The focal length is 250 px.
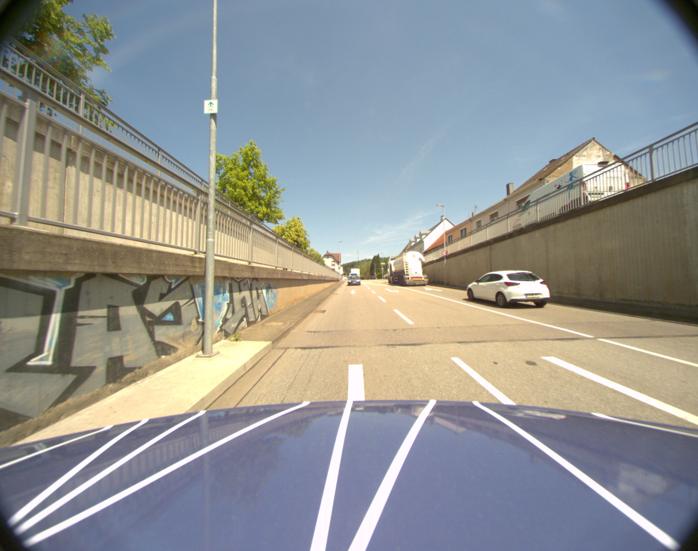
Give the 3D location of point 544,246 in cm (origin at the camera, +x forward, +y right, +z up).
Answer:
(1246, 986, 164)

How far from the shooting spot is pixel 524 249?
45.7 feet

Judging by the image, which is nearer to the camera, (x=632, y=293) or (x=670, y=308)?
(x=670, y=308)

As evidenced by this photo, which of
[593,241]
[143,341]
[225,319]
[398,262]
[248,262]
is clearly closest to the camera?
[143,341]

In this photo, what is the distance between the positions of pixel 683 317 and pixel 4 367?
13.6 m

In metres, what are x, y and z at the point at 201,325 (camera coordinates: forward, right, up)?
(4.61, -2.79, -0.88)

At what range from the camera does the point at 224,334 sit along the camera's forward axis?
5.31 meters

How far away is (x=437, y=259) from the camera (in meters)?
28.5

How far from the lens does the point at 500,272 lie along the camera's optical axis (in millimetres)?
16185

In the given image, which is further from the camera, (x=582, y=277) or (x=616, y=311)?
(x=582, y=277)

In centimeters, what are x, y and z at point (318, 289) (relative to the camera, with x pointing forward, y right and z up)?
(2006, -262, -96)

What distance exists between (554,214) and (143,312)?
656 inches

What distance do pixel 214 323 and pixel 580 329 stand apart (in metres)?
9.58

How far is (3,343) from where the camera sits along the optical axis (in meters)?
2.01

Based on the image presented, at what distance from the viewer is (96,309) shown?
275 cm

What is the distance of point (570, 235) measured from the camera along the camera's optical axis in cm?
1096

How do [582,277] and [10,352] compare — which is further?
[582,277]

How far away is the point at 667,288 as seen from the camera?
758cm

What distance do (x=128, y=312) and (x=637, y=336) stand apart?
412 inches

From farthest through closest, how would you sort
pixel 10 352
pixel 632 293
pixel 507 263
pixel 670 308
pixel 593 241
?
pixel 507 263 → pixel 593 241 → pixel 632 293 → pixel 670 308 → pixel 10 352

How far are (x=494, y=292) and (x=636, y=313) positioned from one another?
4265mm

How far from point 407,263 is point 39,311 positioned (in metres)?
25.7

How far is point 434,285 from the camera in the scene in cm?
2882
